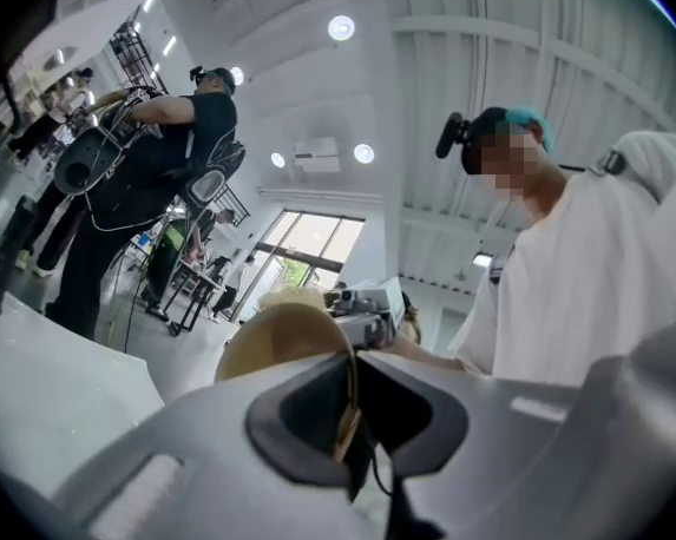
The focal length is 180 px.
the surface at (461, 288) vs the surface at (415, 190), which is further away
the surface at (461, 288)
Distance of the surface at (371, 153) from the lens? (in feet)
12.8 ft
Camera distance of the surface at (442, 185)? (in feet)
5.7 ft
how far behind the surface at (334, 99), depth-wise, is the surface at (302, 186)? (in feet)
9.5 ft
From the camera, how far is the surface at (254, 178)? (in feet)
20.4 ft
Roughly how far is the surface at (334, 99) from the surface at (415, 190) in the actual scene? (in feet)
12.5 ft
